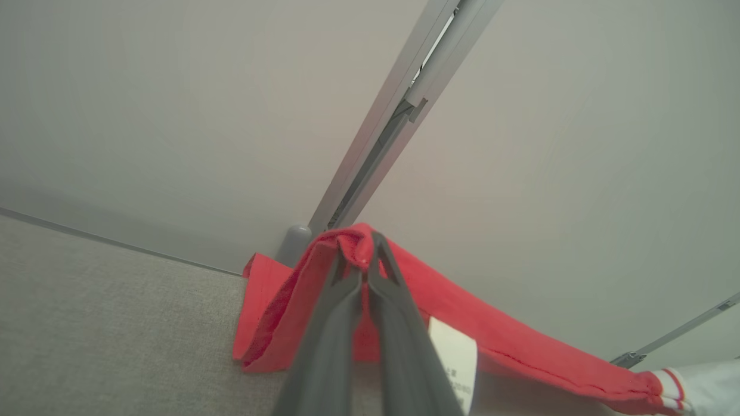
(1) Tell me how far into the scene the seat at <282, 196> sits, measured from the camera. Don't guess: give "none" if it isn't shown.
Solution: none
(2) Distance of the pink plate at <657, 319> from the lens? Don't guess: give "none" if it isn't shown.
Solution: none
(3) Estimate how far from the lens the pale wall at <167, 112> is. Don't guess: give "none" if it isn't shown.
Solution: 34.1cm
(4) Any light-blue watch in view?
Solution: No
